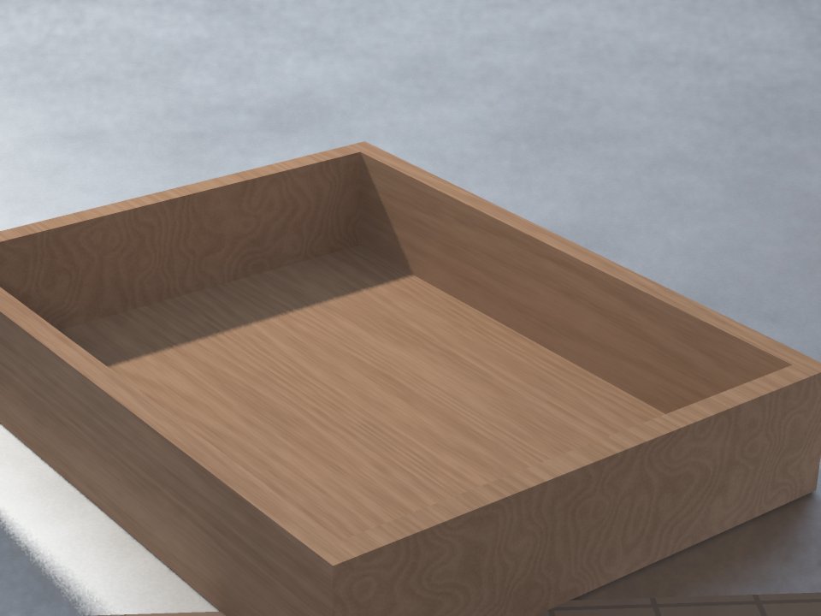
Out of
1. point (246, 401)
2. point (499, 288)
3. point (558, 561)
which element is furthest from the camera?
point (499, 288)

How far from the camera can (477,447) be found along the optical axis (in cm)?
49.4

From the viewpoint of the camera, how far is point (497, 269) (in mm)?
556

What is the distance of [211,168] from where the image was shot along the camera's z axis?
2.225 ft

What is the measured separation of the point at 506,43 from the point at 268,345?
312mm

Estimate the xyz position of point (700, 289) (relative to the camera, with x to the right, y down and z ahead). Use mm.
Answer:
(90, -6, 594)

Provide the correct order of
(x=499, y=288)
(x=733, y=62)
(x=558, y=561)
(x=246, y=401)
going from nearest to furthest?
(x=558, y=561) → (x=246, y=401) → (x=499, y=288) → (x=733, y=62)

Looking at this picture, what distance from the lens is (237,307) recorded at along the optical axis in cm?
56.8

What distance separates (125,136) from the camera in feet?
2.317

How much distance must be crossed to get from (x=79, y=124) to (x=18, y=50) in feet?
0.318

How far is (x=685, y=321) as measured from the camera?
0.498 metres

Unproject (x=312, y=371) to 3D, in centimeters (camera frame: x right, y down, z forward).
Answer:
(-2.7, 1.8, 53.1)

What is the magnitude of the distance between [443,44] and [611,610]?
0.423 m

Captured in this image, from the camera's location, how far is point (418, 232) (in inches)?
22.97

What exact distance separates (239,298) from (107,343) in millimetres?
47

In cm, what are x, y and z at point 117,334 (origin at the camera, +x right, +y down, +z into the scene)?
(-8.4, 0.8, 55.0)

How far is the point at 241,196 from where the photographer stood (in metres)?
0.575

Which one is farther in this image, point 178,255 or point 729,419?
point 178,255

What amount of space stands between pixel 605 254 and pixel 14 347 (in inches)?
8.32

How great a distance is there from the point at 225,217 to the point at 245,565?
180mm

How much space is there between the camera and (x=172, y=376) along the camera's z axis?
52.7 cm

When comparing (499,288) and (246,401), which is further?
(499,288)
